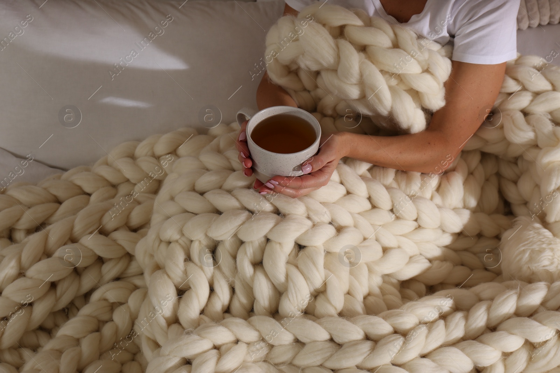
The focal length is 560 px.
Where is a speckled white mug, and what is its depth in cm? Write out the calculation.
Pixel: (271, 159)
Endpoints: (248, 107), (294, 176)
Size in pixels = √((294 − 248)² + (176 − 107)²) = 83 px
Real size ≈ 12.0 cm
Depth = focal length × real size ÷ size in pixels = 560 × 12.0 ÷ 83 = 81.0 cm
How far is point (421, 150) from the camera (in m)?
0.947
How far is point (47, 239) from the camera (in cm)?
95.6
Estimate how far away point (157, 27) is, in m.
1.154
